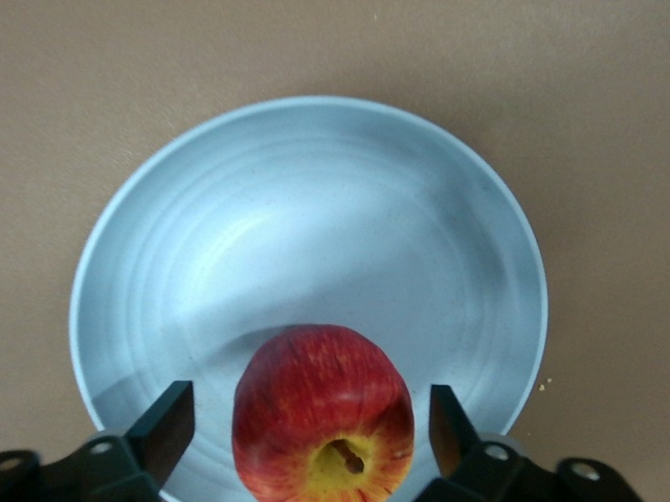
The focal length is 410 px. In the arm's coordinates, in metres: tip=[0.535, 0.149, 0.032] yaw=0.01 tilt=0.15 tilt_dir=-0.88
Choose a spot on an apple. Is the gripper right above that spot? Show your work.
Apple: at (324, 413)
Going straight down, the gripper lands at: (312, 408)
Error right in the picture: about 0.003 m
Error up in the picture: about 0.016 m
Picture right, in the arm's axes = (cos(yaw), sin(yaw)) = (cos(0.01), sin(0.01)) = (1.000, 0.010)
Picture up, in the arm's axes = (-sin(yaw), cos(yaw)) = (-0.010, 1.000)
Move = error right * picture right + error up * picture up = 0.003 * (1.000, 0.010) + 0.016 * (-0.010, 1.000) = (0.003, 0.016) m
New position = tip + move = (0.535, 0.149) + (0.003, 0.016) = (0.538, 0.165) m
Distance to move = sqrt(0.003^2 + 0.016^2) = 0.016 m
Lined up (within 0.02 m)? 0.016 < 0.02, so yes
